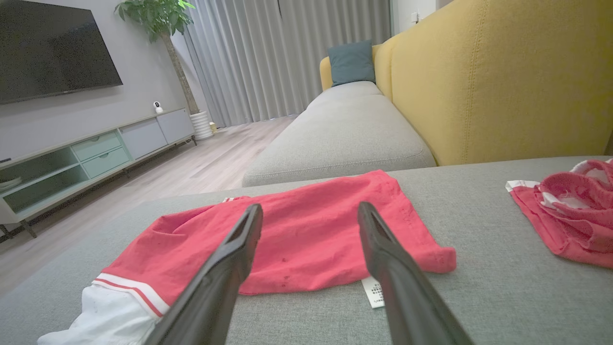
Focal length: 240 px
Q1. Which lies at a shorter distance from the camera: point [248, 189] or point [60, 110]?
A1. point [248, 189]

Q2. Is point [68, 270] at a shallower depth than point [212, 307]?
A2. no

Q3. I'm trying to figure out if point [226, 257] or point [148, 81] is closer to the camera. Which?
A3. point [226, 257]

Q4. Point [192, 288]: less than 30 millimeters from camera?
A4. no

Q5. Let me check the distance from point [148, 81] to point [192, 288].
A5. about 3686 millimeters

